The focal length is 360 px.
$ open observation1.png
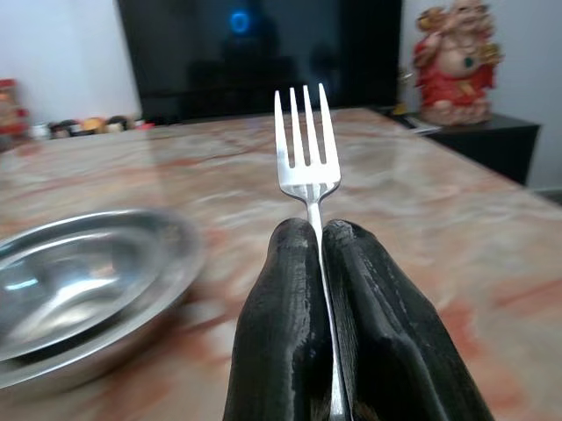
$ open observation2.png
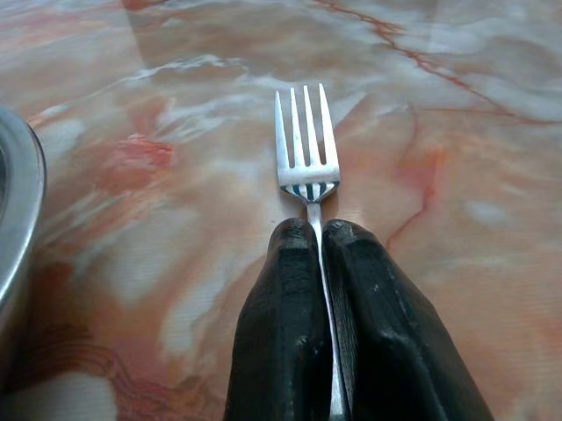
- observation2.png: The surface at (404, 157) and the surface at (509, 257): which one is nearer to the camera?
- The surface at (509, 257).
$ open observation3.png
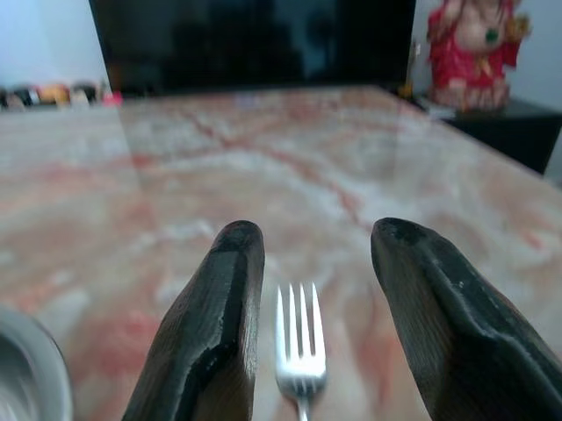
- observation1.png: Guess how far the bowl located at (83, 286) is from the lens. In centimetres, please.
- 23.2 cm.
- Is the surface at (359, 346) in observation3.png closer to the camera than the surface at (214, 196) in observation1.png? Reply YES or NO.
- YES.
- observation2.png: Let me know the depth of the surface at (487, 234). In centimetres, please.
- 11.1 cm.
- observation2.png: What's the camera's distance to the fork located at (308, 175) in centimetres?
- 13.4 cm.
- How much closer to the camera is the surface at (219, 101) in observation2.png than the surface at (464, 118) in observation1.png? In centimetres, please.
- 111.2 cm.
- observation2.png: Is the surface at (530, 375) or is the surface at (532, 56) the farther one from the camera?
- The surface at (532, 56).
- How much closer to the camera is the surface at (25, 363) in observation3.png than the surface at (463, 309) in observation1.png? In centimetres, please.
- 10.3 cm.
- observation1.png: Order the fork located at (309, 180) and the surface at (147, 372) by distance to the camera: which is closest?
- The fork located at (309, 180).
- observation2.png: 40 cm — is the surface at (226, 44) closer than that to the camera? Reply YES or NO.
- YES.
